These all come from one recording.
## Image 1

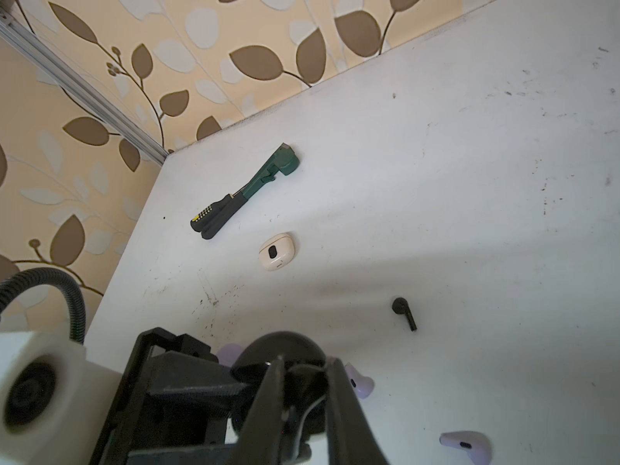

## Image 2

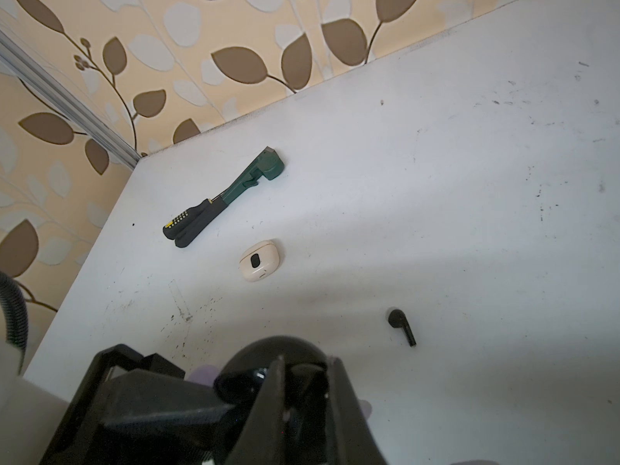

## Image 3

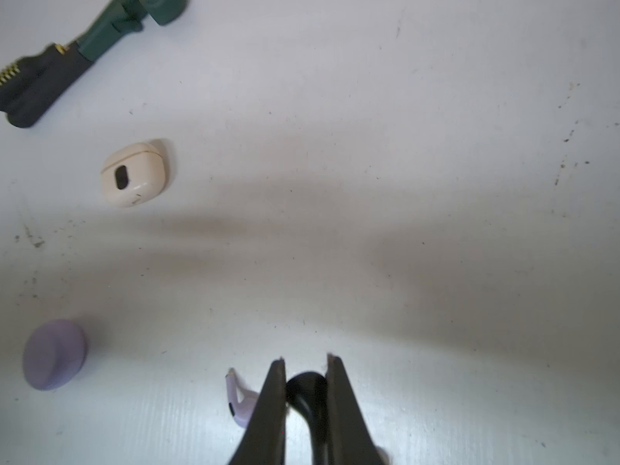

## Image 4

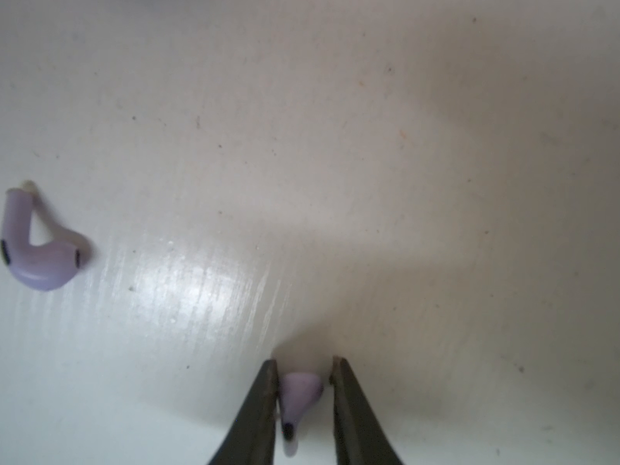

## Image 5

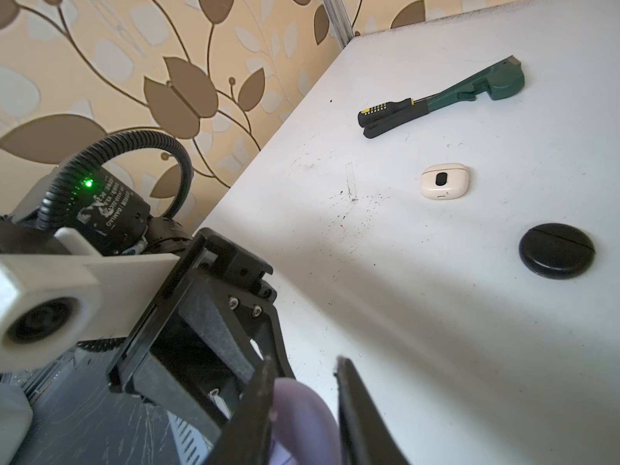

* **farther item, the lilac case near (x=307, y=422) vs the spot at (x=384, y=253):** The spot at (x=384, y=253)
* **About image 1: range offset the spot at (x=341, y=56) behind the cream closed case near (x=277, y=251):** 18.4 cm
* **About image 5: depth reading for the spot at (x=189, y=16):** 52.4 cm
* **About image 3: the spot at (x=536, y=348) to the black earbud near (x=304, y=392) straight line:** 14.3 cm
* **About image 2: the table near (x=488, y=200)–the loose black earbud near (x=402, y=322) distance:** 15.4 cm
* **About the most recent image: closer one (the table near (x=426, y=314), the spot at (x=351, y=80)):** The table near (x=426, y=314)
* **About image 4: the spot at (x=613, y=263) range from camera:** 9.5 cm
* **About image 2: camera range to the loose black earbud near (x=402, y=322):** 24.5 cm
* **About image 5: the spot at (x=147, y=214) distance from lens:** 20.0 cm
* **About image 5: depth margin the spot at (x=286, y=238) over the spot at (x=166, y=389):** 31.0 cm
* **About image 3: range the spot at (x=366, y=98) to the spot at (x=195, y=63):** 16.3 cm
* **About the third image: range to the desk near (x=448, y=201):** 17.3 cm
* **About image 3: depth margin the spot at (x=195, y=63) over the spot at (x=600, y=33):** 6.9 cm
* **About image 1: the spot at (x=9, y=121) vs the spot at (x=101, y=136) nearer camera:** The spot at (x=9, y=121)
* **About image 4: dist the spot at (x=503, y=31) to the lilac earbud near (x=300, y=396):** 13.3 cm
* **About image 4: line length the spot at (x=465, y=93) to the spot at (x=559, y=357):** 9.7 cm
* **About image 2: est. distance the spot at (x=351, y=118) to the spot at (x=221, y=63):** 32.2 cm
